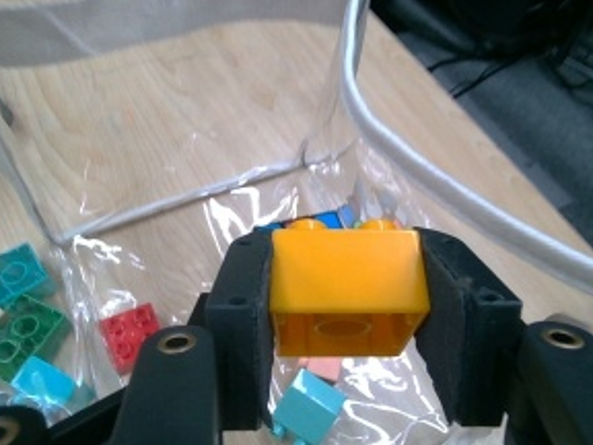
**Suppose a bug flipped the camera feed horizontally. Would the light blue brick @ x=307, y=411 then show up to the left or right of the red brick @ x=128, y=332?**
left

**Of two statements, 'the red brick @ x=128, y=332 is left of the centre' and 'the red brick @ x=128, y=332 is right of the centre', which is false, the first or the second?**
the second

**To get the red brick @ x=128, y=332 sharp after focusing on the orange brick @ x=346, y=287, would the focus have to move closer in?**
no

